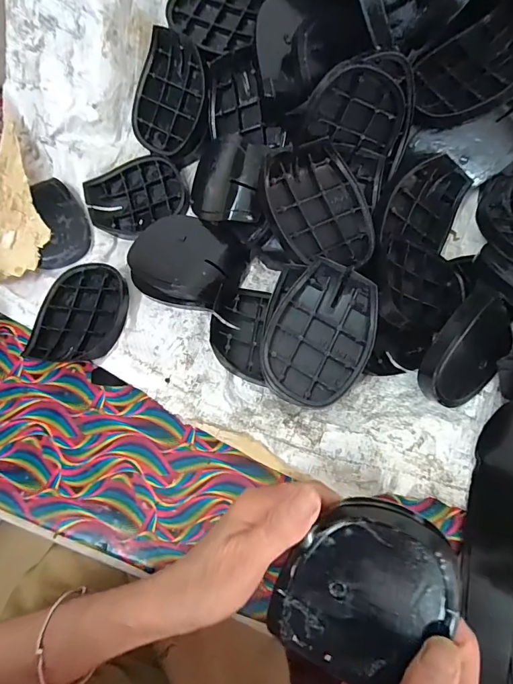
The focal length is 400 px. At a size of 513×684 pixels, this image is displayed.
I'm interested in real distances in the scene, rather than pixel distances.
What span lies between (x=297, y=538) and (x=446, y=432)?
0.206 metres

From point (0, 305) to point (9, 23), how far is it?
342 millimetres

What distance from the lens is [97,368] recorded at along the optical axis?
415 mm

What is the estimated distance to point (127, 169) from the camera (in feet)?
1.613

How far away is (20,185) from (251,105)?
0.289 metres

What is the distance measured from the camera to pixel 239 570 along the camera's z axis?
0.741 ft

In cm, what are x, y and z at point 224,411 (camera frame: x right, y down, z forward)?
(-3.0, 6.6, 38.1)

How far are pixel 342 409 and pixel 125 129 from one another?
0.440 meters

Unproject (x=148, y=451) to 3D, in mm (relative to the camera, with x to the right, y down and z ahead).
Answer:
(-103, 104, 381)

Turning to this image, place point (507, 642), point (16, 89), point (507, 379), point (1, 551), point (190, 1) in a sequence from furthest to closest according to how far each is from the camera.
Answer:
point (1, 551) > point (16, 89) > point (190, 1) > point (507, 379) > point (507, 642)

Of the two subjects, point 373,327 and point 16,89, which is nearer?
point 373,327

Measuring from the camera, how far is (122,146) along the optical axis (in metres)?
0.521

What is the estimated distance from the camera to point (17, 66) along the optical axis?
0.507m

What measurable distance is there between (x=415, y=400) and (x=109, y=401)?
302 mm

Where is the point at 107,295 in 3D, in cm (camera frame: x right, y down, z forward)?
(-16.5, -5.1, 44.3)

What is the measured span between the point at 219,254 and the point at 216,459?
8.29 inches

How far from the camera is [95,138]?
512 millimetres

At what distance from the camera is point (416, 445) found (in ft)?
1.171

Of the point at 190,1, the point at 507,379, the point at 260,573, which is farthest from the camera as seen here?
the point at 190,1

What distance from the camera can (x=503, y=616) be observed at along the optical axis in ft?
0.984

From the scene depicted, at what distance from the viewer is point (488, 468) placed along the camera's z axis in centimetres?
34.2

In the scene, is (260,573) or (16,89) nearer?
(260,573)

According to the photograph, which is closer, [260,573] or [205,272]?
[260,573]
